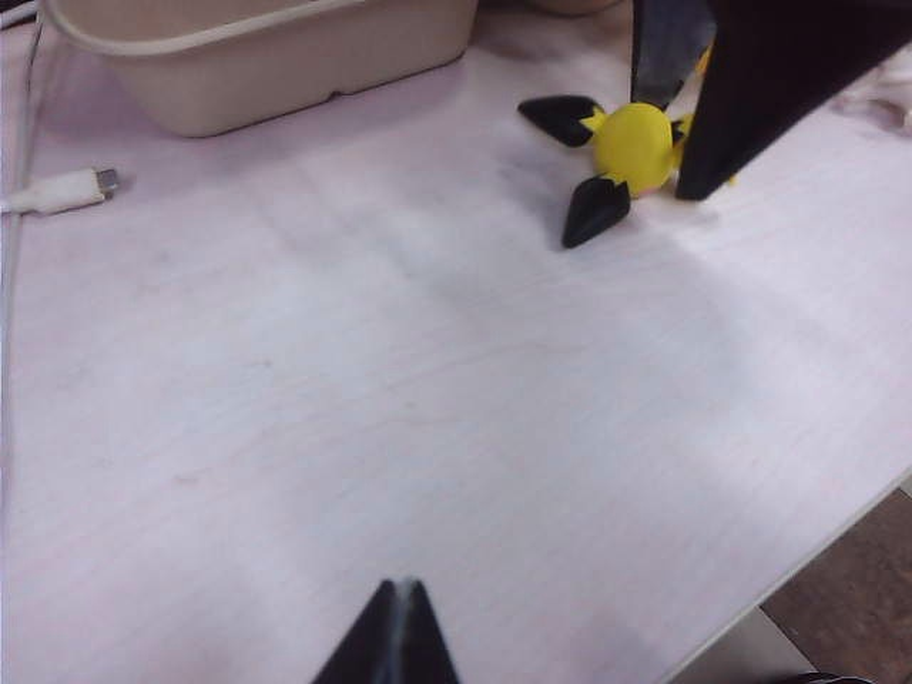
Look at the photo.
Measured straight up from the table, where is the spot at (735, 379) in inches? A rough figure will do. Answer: About 0 inches
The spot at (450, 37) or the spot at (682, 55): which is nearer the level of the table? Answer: The spot at (450, 37)
